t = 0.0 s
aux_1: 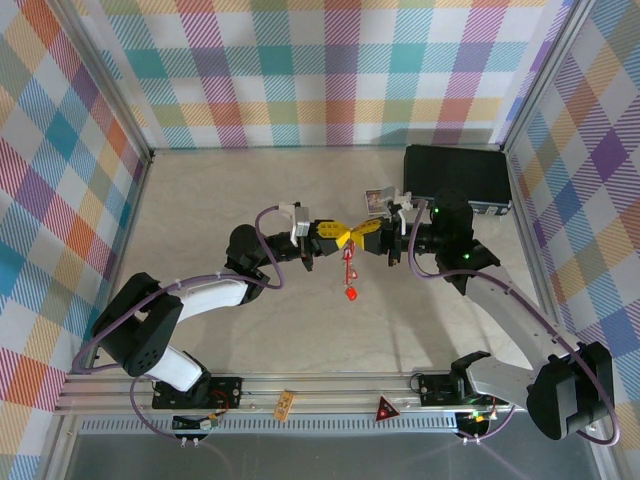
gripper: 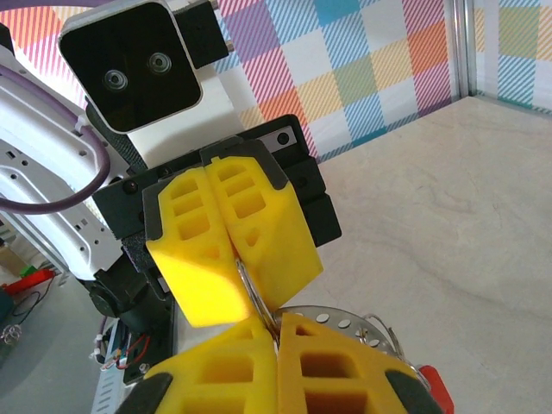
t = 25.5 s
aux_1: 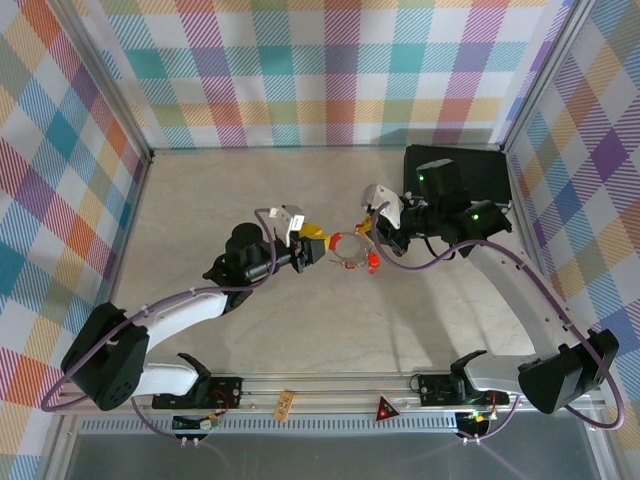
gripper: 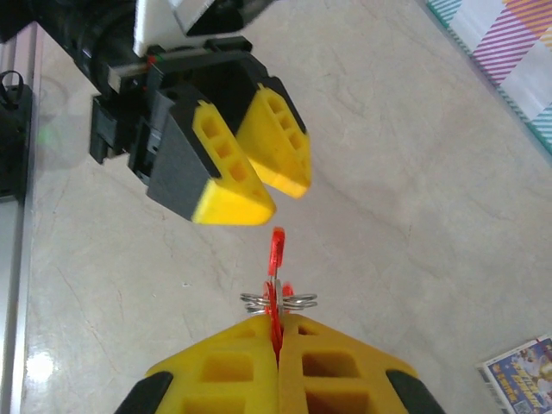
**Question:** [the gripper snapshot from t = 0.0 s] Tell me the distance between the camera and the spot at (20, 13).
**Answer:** 55.6 cm

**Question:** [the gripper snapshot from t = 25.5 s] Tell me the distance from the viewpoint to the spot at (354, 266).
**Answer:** 40.0 cm

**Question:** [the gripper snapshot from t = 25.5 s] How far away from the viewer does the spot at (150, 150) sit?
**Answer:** 17.1 cm

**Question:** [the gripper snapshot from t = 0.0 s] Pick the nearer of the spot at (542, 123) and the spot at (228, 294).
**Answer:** The spot at (228, 294)

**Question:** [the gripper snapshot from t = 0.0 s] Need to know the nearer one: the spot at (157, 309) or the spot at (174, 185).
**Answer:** The spot at (174, 185)

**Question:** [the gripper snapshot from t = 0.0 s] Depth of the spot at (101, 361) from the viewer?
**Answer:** 52.0 cm

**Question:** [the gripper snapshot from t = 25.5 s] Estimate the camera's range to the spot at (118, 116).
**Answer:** 16.0 cm

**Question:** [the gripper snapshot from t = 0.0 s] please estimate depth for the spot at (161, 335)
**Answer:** 49.7 cm

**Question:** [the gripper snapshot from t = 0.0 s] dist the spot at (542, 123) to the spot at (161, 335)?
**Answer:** 71.7 cm

